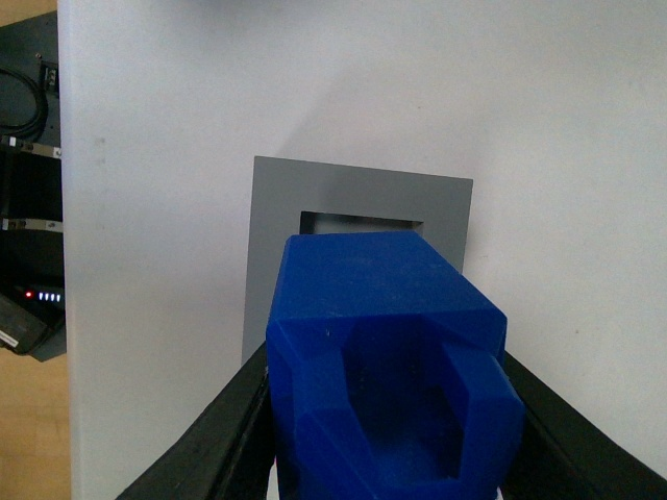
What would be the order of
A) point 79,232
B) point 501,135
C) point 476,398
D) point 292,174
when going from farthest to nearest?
point 501,135, point 79,232, point 292,174, point 476,398

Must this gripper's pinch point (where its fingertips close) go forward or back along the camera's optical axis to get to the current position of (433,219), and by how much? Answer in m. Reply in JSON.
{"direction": "forward", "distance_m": 0.067}

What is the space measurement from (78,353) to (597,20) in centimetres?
38.5

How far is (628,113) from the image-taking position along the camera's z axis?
0.916 ft

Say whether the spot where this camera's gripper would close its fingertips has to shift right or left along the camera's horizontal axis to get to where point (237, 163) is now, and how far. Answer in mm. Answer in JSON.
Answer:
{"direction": "left", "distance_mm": 64}

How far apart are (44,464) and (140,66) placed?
3.975 feet

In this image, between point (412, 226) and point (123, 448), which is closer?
point (412, 226)

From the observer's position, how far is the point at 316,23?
243 mm

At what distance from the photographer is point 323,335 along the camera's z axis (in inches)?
2.86

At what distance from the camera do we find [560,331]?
28.6cm

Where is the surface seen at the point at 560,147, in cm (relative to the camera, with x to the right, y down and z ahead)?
(15.0, -7.2, 27.3)

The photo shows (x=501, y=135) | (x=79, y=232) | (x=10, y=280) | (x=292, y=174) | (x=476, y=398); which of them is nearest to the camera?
(x=476, y=398)

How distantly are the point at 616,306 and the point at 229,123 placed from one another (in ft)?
0.947

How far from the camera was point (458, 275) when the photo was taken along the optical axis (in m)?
0.091

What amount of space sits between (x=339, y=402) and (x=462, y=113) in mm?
242

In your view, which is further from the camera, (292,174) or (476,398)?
(292,174)

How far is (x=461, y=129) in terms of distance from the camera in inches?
10.30

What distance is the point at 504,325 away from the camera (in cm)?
7.4

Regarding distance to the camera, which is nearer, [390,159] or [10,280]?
[390,159]

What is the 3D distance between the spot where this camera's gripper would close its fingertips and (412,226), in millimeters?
85

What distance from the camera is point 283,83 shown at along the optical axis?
24.3 centimetres

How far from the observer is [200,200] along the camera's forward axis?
241mm

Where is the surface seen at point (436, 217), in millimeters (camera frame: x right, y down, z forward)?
(41, -15, 167)

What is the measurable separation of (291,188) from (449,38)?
0.562 ft

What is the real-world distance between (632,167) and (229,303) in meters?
0.285

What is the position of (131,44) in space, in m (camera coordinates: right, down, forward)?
(-0.113, -0.117, 0.229)

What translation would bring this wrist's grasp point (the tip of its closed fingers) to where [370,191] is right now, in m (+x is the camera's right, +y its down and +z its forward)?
(0.006, -0.047, 0.062)
